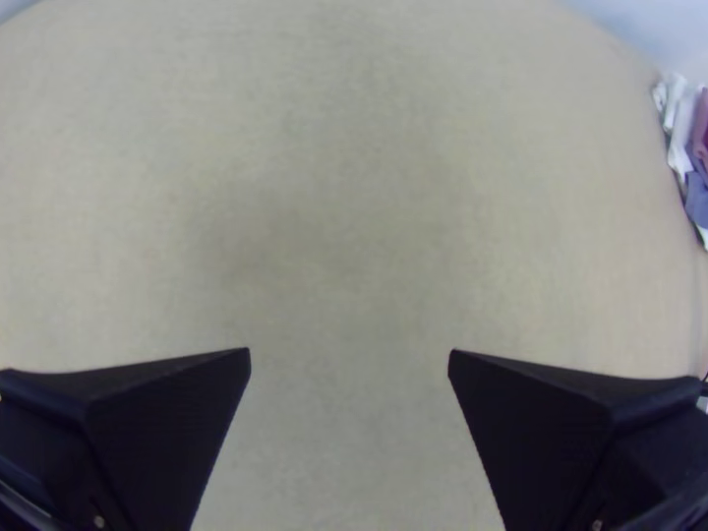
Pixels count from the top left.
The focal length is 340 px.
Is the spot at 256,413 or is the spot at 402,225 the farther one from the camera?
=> the spot at 402,225
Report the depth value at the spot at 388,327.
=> 203 mm
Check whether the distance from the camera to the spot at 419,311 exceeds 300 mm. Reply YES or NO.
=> NO
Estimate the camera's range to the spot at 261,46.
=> 196 mm
